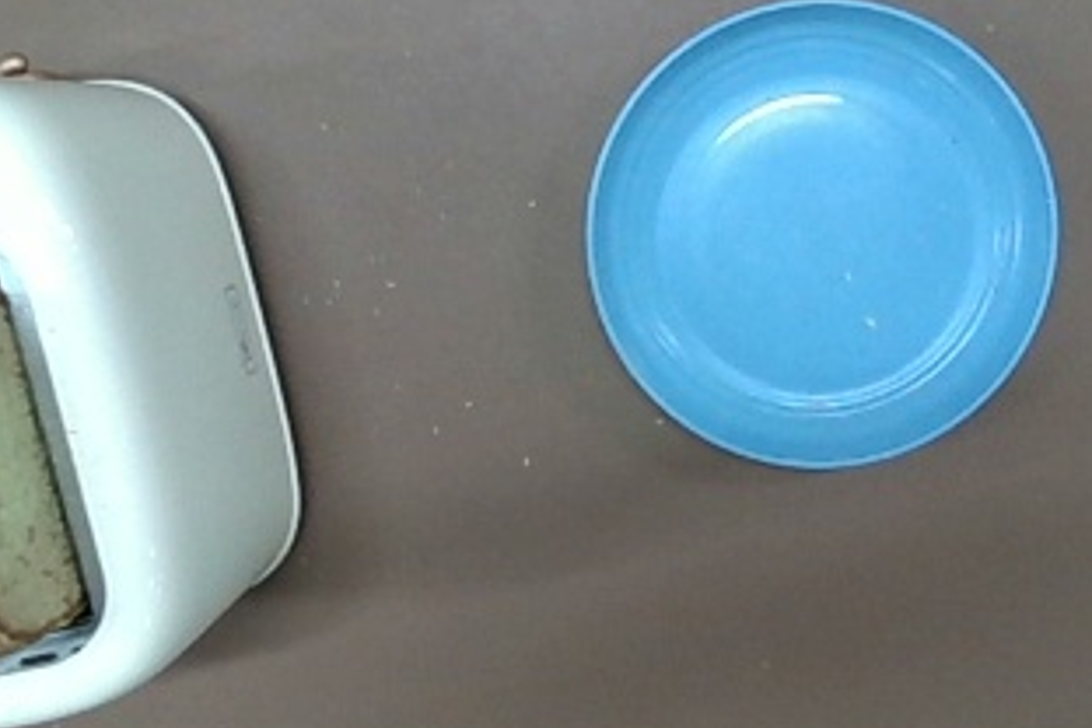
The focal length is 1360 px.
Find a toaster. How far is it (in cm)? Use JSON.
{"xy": [71, 190], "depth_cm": 45.4}
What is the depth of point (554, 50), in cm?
59.1
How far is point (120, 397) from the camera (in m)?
0.46
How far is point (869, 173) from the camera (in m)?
0.59
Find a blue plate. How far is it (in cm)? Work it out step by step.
Pixel: (824, 225)
Edges: (717, 443), (926, 27)
Size in the image = sqrt((926 - 717)^2 + (443 - 27)^2) = 466 px
Real size ≈ 19.7 cm
Depth = focal length * real size / size in the image = 1360 * 19.7 / 466 = 57.5 cm
